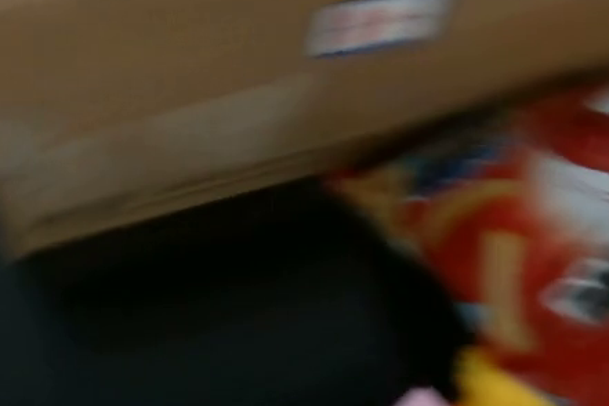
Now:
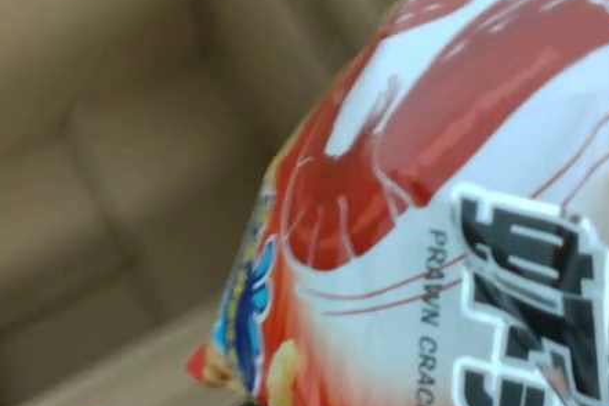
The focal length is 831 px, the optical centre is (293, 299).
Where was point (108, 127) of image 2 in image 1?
out of view
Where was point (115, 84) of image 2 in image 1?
out of view
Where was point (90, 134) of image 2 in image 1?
out of view
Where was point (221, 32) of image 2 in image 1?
out of view
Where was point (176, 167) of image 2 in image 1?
out of view
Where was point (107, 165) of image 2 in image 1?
out of view
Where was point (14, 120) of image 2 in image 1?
out of view
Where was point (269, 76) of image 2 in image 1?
out of view
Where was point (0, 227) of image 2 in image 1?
out of view
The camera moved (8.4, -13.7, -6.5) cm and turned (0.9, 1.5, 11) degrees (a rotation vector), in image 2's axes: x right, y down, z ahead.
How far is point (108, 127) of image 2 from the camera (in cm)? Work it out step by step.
In image 1: out of view, so can't triangulate
Estimated depth ≈ 50.1 cm
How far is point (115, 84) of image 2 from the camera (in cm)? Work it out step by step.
In image 1: out of view, so can't triangulate
Estimated depth ≈ 49.2 cm
